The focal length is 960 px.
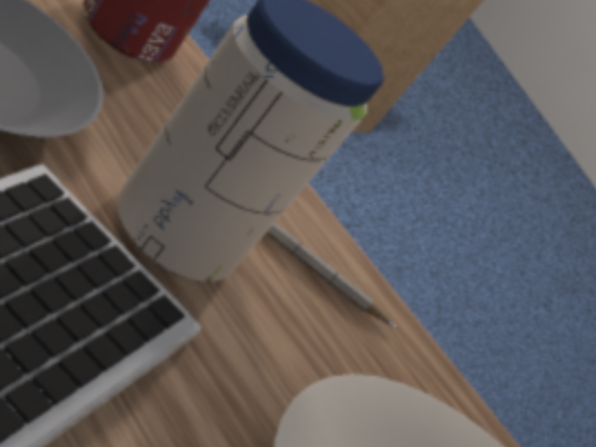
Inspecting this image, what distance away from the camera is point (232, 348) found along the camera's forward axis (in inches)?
21.16

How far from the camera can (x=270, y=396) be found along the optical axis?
1.731ft

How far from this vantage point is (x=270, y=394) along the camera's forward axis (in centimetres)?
52.9

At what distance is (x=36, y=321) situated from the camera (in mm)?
435

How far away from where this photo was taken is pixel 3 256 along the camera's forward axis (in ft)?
1.483

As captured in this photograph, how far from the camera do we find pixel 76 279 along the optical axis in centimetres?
47.1

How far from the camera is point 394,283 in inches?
85.23

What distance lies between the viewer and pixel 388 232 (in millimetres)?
2319

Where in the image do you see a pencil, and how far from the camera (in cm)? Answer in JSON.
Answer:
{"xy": [325, 272], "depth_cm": 64.0}
